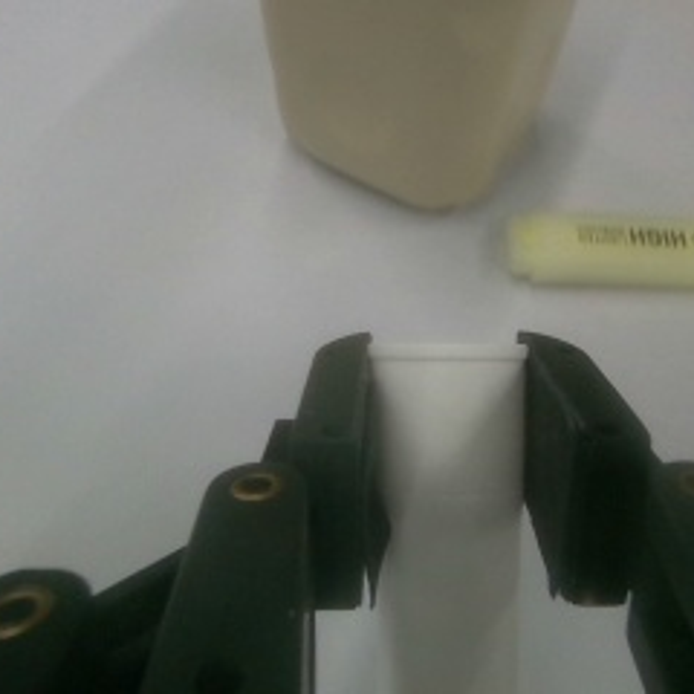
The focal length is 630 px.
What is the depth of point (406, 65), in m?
0.165
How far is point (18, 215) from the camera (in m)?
0.215
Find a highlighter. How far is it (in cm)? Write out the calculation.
Location: (626, 253)
Edge pixels: (691, 286), (693, 220)
Apparent size = √((693 - 691)² + (286 - 220)²) = 66 px
True size ≈ 2.3 cm
Depth = focal length × true size / apparent size = 630 × 2.3 / 66 = 22.0 cm
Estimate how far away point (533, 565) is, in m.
0.170
